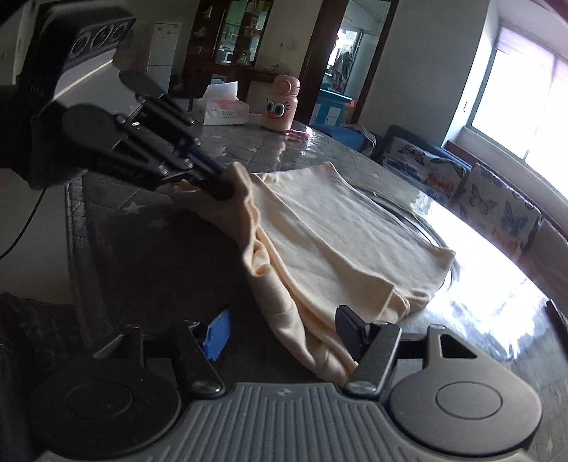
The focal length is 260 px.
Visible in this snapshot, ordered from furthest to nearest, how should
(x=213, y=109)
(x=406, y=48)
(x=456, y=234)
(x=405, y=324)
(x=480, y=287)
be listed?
(x=406, y=48) > (x=213, y=109) > (x=456, y=234) > (x=480, y=287) > (x=405, y=324)

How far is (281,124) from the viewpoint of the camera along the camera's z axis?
0.64 metres

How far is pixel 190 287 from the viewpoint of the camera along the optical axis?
205mm

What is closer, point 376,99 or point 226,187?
point 226,187

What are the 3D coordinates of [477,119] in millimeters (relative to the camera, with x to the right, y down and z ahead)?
(1954, -1278, 1905)

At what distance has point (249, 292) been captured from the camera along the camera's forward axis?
8.61 inches

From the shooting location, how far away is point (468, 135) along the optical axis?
6.317ft

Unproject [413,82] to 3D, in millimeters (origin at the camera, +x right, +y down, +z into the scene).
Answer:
(1067, -1345, 1671)

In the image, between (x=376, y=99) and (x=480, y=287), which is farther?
(x=376, y=99)

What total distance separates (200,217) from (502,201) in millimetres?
1837

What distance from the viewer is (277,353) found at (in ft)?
0.59

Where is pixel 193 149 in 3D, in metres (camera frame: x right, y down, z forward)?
(-0.072, -0.077, 0.194)

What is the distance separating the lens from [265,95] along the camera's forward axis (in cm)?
282.8

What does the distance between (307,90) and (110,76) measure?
9.640 ft

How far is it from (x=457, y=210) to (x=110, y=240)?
1.88 meters

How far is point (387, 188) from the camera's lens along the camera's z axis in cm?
53.7

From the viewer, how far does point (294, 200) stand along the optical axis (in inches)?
14.44

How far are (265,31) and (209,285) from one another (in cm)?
362.9

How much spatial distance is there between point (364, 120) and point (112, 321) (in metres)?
2.44

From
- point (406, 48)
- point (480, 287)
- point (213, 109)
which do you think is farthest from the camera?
point (406, 48)

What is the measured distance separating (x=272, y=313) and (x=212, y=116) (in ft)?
1.80

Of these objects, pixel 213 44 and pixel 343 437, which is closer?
pixel 343 437

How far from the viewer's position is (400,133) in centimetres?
179.7
